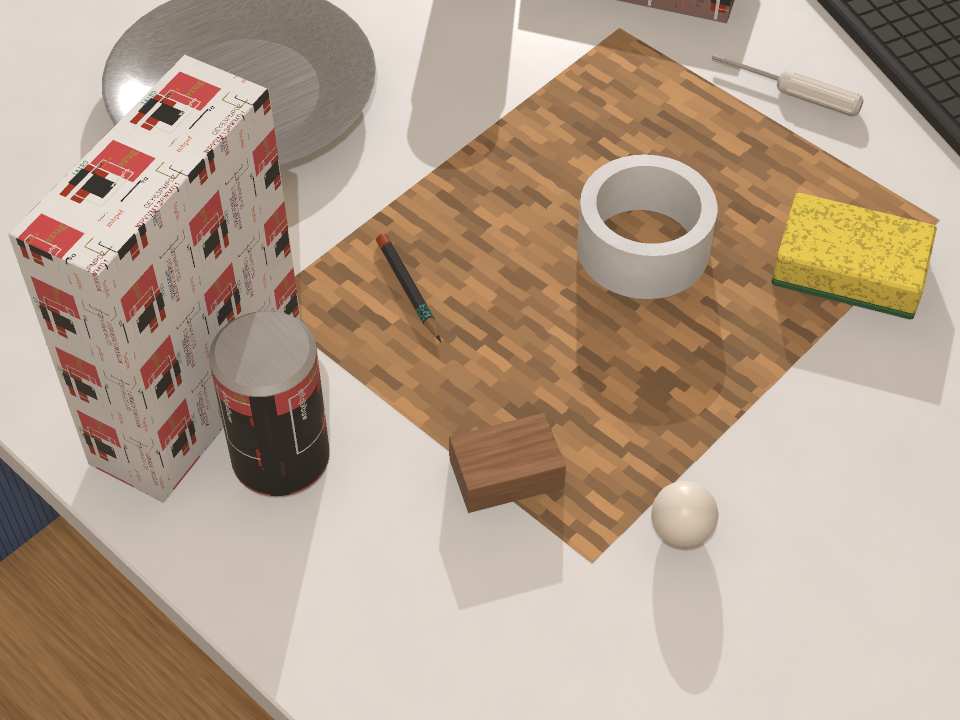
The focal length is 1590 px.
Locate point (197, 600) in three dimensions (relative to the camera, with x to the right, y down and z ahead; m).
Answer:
(-0.179, 0.152, 1.010)

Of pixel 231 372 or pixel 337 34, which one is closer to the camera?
pixel 231 372

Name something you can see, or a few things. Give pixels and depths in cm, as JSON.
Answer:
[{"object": "ball", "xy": [684, 514], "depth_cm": 100.4}, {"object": "screwdriver", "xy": [809, 89], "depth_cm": 127.0}]

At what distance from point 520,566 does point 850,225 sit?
1.185 ft

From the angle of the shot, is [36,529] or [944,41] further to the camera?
[36,529]

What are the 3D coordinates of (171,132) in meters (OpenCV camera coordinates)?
(-0.180, -0.133, 0.931)

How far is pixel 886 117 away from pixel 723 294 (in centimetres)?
23.5

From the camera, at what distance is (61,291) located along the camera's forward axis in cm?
90.2

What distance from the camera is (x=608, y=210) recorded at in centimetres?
119.8

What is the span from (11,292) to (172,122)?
0.954 ft

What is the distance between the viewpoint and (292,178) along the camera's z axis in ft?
4.037

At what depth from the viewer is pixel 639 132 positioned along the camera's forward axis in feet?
4.140

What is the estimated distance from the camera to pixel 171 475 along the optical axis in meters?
1.047

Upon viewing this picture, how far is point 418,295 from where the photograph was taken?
1149mm

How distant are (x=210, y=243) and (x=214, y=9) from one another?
42.4cm

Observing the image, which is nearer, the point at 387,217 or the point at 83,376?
the point at 83,376

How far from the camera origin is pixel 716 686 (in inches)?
38.44

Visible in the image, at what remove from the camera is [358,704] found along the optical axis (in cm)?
96.8
